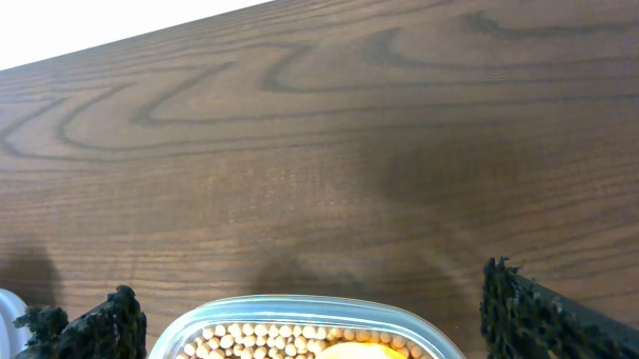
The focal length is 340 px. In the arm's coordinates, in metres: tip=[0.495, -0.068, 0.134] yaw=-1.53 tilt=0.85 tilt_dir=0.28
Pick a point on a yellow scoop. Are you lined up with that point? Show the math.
Yellow scoop: at (336, 357)
Spot straight below the gripper: (340, 318)
Error right in the picture: about -0.006 m
Error up in the picture: about -0.018 m
Picture right, in the arm's axes = (cos(yaw), sin(yaw)) = (cos(-1.53), sin(-1.53)) = (0.041, -0.999)
Picture up, in the arm's axes = (-sin(yaw), cos(yaw)) = (0.999, 0.041)
Move = error right * picture right + error up * picture up = -0.006 * (0.041, -0.999) + (-0.018) * (0.999, 0.041) = (-0.018, 0.005) m
Goal = tip + move = (0.495, -0.068) + (-0.018, 0.005) = (0.477, -0.063) m
Distance to move = sqrt((-0.018)^2 + 0.005^2) = 0.019 m
Lined up (within 0.02 m)? 0.019 < 0.02, so yes
